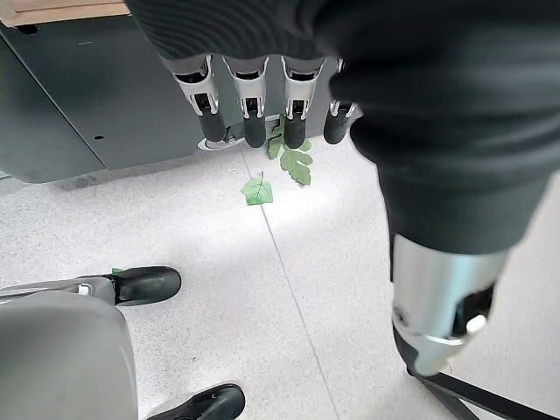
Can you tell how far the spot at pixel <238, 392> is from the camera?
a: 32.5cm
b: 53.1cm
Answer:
b: 53.1cm
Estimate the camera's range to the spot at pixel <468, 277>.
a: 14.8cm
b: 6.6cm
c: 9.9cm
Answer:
b: 6.6cm
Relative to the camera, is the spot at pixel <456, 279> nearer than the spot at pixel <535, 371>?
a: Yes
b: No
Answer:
a: Yes
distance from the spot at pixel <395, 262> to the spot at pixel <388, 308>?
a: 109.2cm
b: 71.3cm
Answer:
b: 71.3cm
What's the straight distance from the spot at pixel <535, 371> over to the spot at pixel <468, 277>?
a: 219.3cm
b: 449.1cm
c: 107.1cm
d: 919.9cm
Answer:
c: 107.1cm
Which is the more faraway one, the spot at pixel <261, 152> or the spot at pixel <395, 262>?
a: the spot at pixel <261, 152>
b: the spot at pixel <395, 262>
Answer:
a: the spot at pixel <261, 152>
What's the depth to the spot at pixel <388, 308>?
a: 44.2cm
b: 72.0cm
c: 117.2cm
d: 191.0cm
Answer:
b: 72.0cm
